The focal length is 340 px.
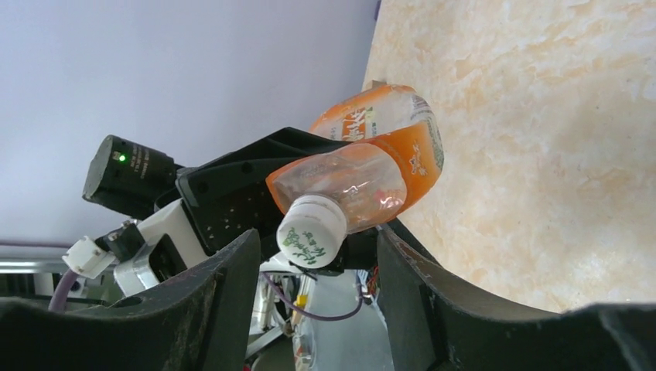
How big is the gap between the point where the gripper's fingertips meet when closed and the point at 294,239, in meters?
0.013

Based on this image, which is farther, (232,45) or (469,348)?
(232,45)

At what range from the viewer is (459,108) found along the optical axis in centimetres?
42.9

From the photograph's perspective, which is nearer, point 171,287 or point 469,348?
point 469,348

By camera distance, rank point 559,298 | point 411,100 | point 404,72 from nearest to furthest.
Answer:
1. point 411,100
2. point 559,298
3. point 404,72

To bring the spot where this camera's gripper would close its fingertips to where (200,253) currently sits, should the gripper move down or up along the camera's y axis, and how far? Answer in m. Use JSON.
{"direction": "down", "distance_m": 0.028}

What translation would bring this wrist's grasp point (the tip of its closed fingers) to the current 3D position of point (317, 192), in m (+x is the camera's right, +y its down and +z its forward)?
(-0.002, -0.018, 0.027)

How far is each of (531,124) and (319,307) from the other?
0.713m

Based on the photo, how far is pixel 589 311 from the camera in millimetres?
36

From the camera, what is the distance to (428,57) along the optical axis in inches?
19.82

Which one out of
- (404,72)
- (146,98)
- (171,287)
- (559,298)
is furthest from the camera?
(146,98)

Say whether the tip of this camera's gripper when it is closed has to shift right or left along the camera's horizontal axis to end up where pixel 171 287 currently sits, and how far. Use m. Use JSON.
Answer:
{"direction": "left", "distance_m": 0.035}

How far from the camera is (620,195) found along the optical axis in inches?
9.79

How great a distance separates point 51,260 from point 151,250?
2.472 ft

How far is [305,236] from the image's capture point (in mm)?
151

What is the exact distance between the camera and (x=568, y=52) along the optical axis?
29.6 centimetres

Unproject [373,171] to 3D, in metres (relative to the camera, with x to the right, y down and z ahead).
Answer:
(0.024, -0.009, 0.179)

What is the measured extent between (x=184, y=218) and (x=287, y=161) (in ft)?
0.282

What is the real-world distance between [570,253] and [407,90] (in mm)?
196

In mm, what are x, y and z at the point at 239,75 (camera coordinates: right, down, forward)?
(-191, -242, 719)

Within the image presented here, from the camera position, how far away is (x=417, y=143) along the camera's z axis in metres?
0.190

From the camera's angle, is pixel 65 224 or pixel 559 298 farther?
pixel 65 224

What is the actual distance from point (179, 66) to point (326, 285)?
0.604 m

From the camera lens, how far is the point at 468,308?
0.218ft

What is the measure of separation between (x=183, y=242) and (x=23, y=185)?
703 millimetres

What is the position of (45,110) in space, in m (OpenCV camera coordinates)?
(-0.558, -0.153, 0.651)

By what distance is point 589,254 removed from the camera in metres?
0.266
